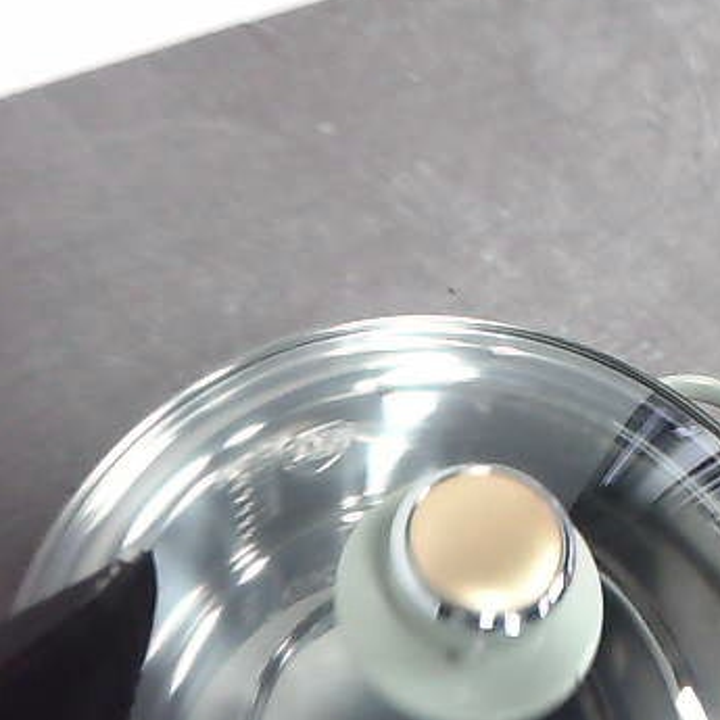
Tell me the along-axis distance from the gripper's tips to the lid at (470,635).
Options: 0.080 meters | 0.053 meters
0.080 meters
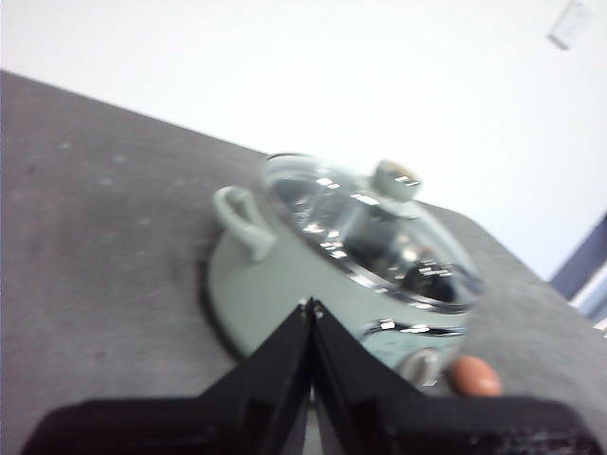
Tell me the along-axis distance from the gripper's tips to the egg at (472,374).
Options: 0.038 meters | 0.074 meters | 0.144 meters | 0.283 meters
0.283 meters
